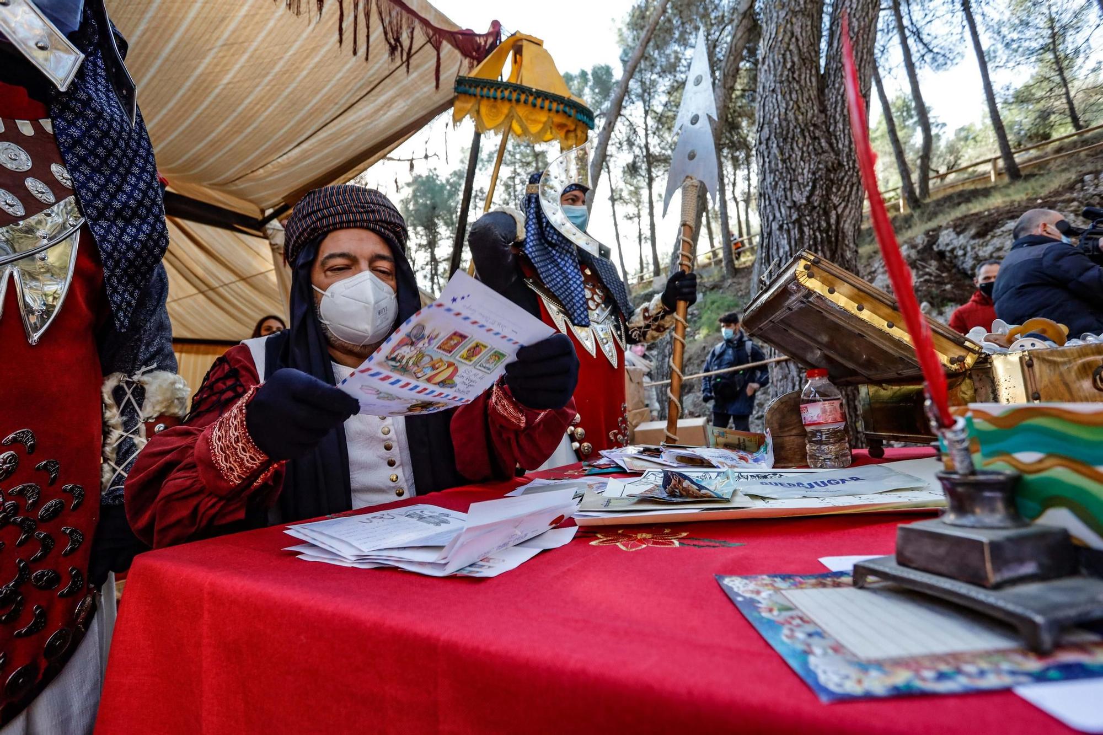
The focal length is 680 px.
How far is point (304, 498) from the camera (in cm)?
115.3
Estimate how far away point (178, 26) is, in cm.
244.3
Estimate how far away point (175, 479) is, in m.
0.949
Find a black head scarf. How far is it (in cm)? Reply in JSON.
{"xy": [314, 360], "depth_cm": 124.8}
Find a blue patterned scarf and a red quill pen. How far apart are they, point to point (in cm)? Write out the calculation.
Blue patterned scarf: at (566, 263), depth ≈ 208.1 cm
Red quill pen: at (889, 240), depth ≈ 52.9 cm
Gap across the image ≈ 31.0 cm
Depth gap = 208.1 - 52.9 = 155.2 cm
Straight-line distance = sqrt(gap across the image^2 + depth gap^2) = sqrt(31.0^2 + 155.2^2) = 158.3 cm
